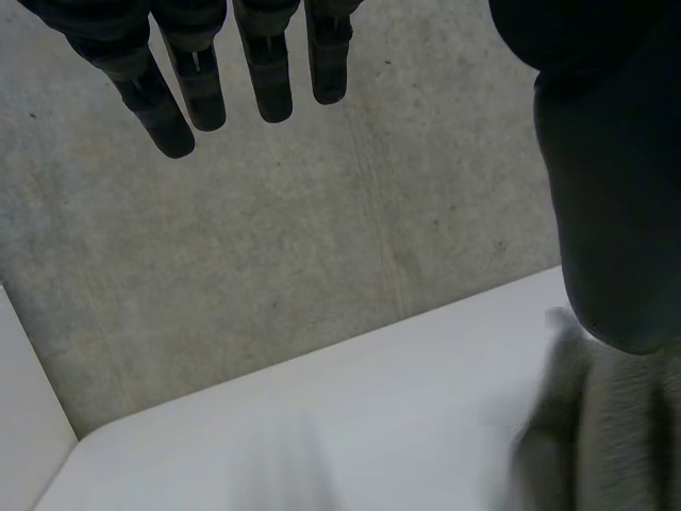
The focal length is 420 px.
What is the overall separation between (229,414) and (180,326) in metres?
0.164

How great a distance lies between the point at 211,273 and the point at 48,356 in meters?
0.272

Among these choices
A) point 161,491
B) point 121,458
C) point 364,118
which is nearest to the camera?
point 161,491

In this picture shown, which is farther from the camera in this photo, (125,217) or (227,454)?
(125,217)

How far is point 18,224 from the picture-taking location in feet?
1.934

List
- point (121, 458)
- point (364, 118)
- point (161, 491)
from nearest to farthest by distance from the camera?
point (161, 491) < point (121, 458) < point (364, 118)

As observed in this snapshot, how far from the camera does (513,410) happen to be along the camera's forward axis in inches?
18.21

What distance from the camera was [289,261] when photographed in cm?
68.4

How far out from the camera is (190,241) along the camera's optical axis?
0.645 m

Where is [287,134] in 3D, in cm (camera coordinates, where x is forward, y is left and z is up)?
(64.7, 8.3, 19.3)

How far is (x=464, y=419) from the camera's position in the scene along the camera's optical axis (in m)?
0.469

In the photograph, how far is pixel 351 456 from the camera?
462 millimetres

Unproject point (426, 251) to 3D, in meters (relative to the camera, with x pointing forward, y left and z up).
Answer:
(0.733, -0.148, 0.013)

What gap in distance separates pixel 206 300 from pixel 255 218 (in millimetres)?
153

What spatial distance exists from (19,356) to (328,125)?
0.561 meters

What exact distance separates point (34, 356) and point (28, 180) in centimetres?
25.7

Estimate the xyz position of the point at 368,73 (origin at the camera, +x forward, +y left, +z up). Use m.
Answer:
(0.657, -0.043, 0.292)

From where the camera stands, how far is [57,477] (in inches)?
22.21

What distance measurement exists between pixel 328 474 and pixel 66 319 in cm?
46.1

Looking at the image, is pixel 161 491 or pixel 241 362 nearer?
pixel 161 491

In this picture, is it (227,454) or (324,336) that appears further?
(324,336)

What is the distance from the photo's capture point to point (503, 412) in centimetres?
46.3

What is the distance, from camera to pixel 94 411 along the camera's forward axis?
2.160ft
